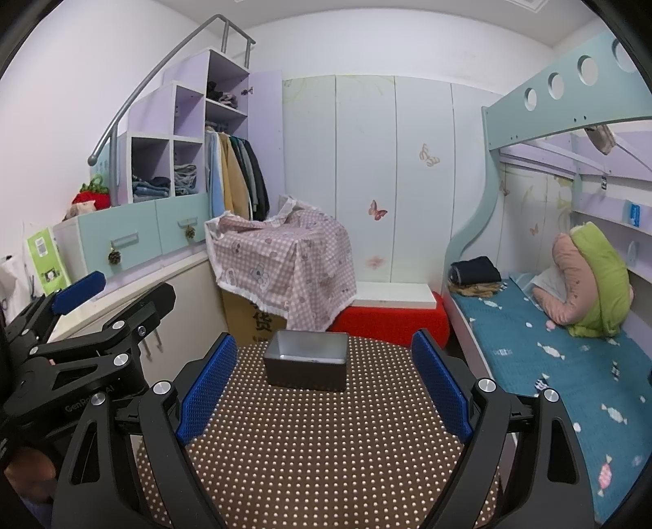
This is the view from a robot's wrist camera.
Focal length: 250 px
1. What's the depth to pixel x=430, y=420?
Approx. 1.1 feet.
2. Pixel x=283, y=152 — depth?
Approx. 5.1 feet.
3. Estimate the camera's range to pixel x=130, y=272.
Approx. 2.5 feet.
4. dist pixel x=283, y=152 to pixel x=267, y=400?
Approx. 5.2 feet.
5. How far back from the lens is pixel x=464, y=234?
Approx. 4.9 feet.
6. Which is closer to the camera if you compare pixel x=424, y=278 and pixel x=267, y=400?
Pixel x=267, y=400.
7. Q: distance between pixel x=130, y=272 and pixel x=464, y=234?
Approx. 6.2 feet.
